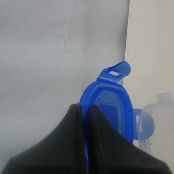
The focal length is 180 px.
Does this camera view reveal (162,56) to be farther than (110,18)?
No

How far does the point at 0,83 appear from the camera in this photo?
1.399ft

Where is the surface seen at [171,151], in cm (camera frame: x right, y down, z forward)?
(16.8, 12.8, 36.3)

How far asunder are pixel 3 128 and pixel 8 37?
22.1cm

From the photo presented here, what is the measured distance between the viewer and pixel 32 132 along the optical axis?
46.8 centimetres

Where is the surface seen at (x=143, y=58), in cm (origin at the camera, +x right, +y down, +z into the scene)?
(14.0, -7.1, 44.1)

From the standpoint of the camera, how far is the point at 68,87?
1.590 feet

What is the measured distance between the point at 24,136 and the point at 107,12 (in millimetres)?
398

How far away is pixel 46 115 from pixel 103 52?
23.6cm

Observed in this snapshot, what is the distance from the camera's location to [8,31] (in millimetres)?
415

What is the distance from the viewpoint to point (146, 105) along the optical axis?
0.434m

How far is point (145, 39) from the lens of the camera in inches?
16.97

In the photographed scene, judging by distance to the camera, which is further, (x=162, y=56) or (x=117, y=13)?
(x=117, y=13)

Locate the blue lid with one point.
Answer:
(111, 103)

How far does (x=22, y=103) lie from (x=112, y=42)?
0.295 metres

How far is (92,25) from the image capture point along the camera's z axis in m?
0.483

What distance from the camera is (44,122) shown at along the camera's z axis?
0.475 m
